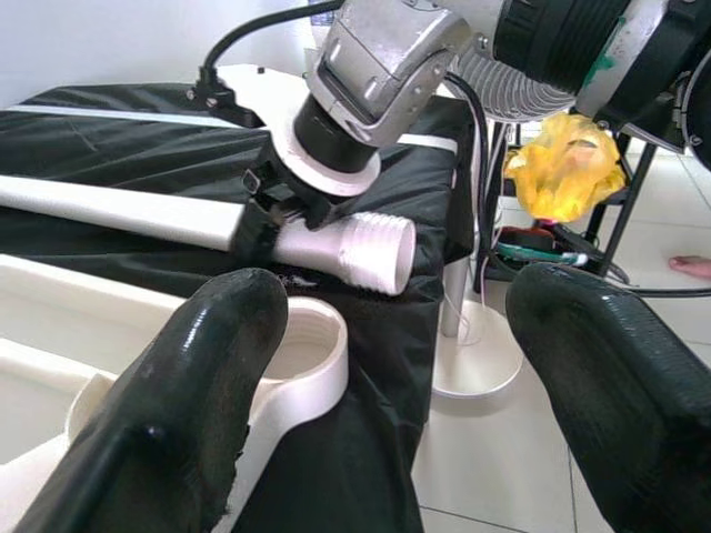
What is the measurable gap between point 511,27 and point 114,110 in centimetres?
55.2

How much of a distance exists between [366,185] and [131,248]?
6.94 inches

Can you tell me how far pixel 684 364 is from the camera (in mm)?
60

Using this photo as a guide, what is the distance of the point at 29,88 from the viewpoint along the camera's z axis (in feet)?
2.041

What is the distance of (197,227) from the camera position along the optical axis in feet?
1.024

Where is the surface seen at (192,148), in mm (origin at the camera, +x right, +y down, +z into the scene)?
(-169, -121, 459)

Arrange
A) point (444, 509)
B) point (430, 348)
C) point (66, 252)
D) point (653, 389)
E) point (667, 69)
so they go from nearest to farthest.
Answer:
point (653, 389), point (667, 69), point (430, 348), point (66, 252), point (444, 509)

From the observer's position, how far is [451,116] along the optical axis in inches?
19.05

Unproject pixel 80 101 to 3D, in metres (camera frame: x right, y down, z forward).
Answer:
(-0.381, -0.226, 0.615)

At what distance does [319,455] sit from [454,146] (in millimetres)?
330

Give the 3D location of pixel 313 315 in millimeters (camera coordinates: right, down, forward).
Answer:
(-22, 24, 222)

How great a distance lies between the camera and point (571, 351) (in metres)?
0.078

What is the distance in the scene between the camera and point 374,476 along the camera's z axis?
18.6 cm

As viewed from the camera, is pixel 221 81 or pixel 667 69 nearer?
pixel 667 69

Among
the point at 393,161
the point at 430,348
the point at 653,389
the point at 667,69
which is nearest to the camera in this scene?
the point at 653,389

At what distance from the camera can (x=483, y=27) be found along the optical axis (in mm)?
205

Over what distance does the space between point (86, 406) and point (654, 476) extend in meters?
0.199

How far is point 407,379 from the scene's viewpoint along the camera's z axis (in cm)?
22.8

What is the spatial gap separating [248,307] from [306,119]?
181mm

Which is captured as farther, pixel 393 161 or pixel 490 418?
pixel 490 418

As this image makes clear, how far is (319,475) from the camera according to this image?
18.8 centimetres

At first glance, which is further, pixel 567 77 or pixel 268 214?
pixel 268 214
